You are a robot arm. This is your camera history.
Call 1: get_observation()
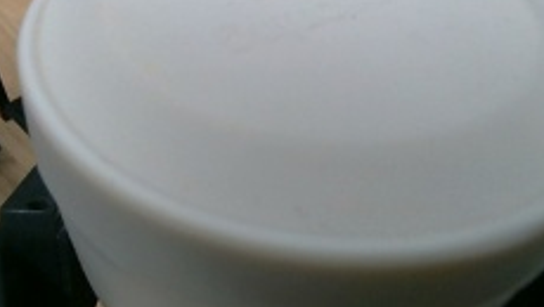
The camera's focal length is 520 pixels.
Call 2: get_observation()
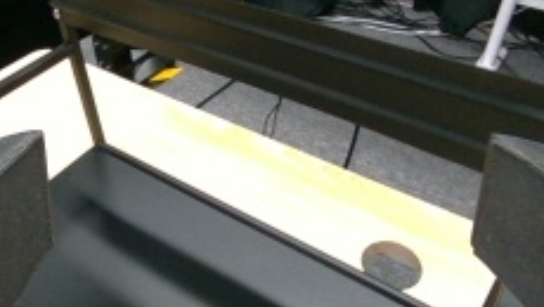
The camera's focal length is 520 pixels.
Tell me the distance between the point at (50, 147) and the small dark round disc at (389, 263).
322mm

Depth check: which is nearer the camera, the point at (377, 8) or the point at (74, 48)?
the point at (74, 48)

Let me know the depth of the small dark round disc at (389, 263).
399mm

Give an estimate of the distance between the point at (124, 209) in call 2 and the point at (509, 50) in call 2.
1684mm

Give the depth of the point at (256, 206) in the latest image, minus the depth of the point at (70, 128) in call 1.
387mm

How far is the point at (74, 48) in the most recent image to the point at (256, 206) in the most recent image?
198mm

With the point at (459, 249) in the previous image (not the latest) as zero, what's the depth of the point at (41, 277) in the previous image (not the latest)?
25mm

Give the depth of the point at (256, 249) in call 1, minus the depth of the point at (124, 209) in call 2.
-365mm

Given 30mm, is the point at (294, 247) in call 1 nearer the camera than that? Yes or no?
no

